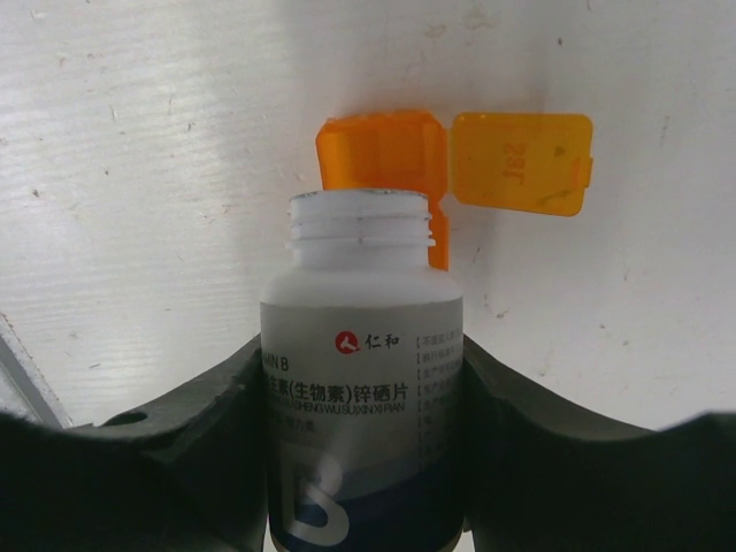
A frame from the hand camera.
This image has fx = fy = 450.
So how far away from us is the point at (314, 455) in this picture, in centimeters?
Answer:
Roughly 9.5 cm from the viewpoint.
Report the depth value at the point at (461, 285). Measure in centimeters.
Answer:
Around 18.7 cm.
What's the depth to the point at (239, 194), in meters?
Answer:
Approximately 0.165 m.
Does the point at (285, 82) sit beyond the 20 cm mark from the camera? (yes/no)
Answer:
No
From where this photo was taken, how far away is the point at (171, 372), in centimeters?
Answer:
20.8 cm.
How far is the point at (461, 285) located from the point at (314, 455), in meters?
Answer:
Looks like 0.110 m.
